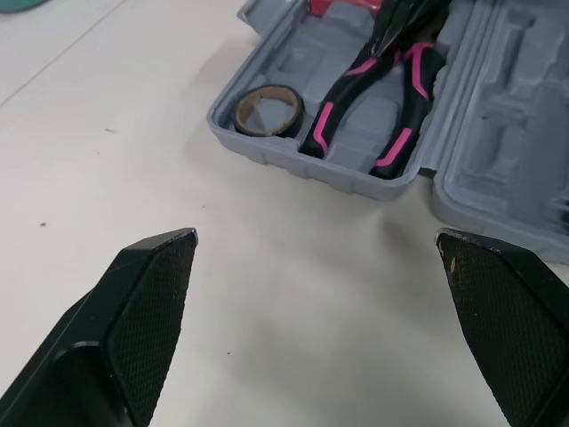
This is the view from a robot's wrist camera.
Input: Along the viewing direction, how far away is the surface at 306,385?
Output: Looks like 15 cm.
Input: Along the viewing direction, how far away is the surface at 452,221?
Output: Looks like 16 cm.
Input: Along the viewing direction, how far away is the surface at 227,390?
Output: Looks like 15 cm.
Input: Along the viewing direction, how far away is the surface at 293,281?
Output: Looks like 17 cm.
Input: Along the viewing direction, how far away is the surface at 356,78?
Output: Looks like 21 cm.
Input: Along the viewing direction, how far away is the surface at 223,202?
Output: Looks like 20 cm.
